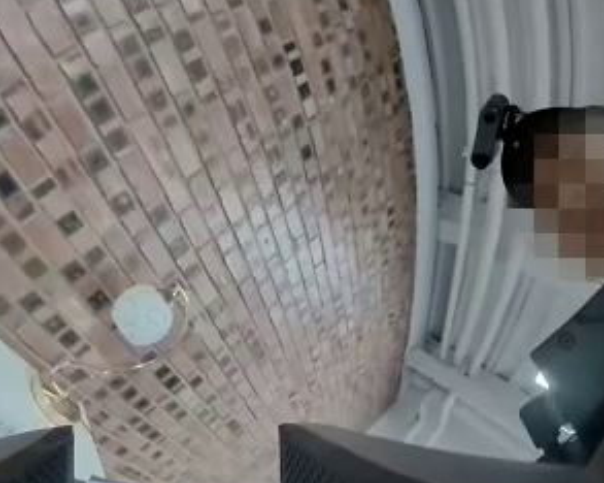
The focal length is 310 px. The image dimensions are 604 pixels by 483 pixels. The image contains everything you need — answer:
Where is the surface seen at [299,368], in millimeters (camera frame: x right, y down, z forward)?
(13, 566, 1374)

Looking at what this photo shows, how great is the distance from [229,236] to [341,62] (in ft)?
2.166

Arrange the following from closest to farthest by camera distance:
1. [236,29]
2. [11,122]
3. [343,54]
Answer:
[11,122], [236,29], [343,54]

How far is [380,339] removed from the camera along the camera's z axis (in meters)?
1.957

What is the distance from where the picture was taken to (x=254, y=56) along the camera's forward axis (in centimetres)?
73.8

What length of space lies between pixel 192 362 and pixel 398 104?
1.252 m

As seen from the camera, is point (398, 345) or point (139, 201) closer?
point (139, 201)

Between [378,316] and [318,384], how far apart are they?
0.504 m

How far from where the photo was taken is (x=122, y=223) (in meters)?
0.602

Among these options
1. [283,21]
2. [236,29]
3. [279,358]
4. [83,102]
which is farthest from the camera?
[279,358]

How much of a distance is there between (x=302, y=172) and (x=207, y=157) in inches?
13.41

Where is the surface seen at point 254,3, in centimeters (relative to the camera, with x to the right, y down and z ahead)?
(-7.3, -59.9, 69.6)

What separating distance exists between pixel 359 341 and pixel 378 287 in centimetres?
32.6

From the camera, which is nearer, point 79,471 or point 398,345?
point 79,471

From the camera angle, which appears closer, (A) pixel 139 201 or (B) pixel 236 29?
(A) pixel 139 201

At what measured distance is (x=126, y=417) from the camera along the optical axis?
76.1 cm

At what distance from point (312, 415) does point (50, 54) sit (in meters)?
1.958

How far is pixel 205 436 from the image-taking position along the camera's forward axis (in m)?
1.071

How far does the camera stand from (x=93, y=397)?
2.156 ft

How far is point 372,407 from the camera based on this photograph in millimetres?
2504

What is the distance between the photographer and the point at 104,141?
0.524m

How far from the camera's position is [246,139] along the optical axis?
2.591 ft

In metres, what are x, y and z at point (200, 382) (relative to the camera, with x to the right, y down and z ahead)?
(-0.315, 0.479, 0.946)
